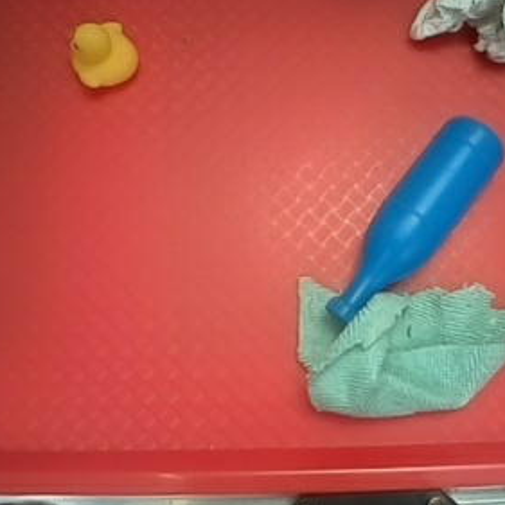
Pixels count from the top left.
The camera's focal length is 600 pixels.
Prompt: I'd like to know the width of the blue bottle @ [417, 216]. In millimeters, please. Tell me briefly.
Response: From the image, the width of the blue bottle @ [417, 216] is estimated at 32 mm.

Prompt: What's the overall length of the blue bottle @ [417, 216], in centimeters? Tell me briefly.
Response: The longest visible dimension of the blue bottle @ [417, 216] is 10.9 cm.

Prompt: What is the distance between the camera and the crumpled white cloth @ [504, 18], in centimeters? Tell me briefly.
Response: The crumpled white cloth @ [504, 18] appears at a camera distance of 26.6 cm.

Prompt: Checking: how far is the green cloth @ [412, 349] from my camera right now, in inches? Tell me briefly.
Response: In camera coordinates, the green cloth @ [412, 349] has a depth of 10.3 in.

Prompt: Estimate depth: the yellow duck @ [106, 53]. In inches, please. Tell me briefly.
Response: The yellow duck @ [106, 53] is at a depth of 11.1 in.

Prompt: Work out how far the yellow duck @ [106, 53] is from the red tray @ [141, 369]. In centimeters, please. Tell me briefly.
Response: Between the yellow duck @ [106, 53] and the red tray @ [141, 369], the distance is 15.4 cm.

